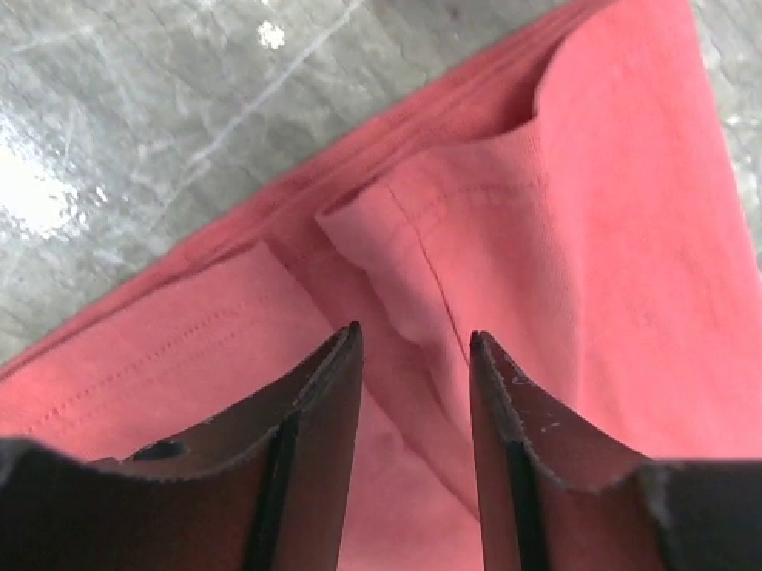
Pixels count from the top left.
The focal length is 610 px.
For the fingertips to be even with the cloth at (542,201), the arm must advance four centimetres.
The lateral move that lines the hand up with the cloth at (542,201) is three centimetres to the right.
